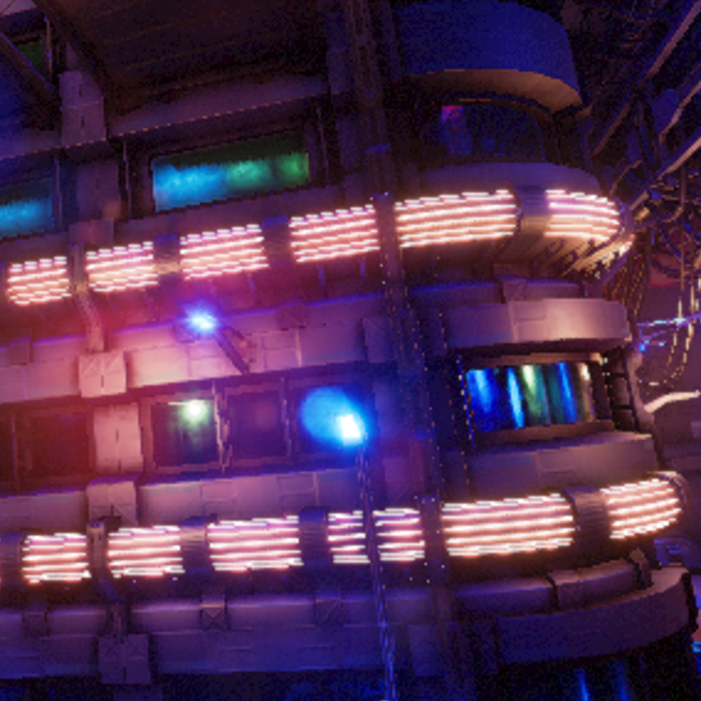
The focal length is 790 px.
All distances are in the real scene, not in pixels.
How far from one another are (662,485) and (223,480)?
689 cm

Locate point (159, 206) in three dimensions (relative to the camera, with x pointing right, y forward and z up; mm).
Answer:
(-3690, 14437, 2758)

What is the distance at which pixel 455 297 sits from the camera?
13.5 meters

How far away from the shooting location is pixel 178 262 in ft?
41.5

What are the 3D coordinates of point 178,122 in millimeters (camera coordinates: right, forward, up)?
(-3179, 13838, 4182)

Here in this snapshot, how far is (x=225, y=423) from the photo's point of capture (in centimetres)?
1373

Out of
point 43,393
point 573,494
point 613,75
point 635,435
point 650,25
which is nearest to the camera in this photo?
point 573,494

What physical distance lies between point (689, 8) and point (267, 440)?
11.1 m

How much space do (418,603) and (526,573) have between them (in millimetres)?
1721

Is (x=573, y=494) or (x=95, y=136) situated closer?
(x=573, y=494)

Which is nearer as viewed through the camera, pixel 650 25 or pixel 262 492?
pixel 262 492

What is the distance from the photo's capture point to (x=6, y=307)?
1292 centimetres

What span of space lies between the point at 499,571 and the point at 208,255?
21.9 feet

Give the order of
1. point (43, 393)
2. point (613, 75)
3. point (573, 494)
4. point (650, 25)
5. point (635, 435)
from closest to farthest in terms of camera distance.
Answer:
point (573, 494) < point (43, 393) < point (635, 435) < point (650, 25) < point (613, 75)

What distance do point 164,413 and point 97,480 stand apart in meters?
1.67

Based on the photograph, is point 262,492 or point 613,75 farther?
point 613,75

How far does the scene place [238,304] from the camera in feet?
44.7

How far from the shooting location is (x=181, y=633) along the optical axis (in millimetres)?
12960

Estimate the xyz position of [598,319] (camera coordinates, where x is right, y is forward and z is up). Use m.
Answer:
(3.90, 14.40, 0.58)

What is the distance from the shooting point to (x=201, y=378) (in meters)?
13.4

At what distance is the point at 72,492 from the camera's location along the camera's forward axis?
1326cm

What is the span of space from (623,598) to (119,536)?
7.88m

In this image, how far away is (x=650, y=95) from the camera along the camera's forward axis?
61.6 ft
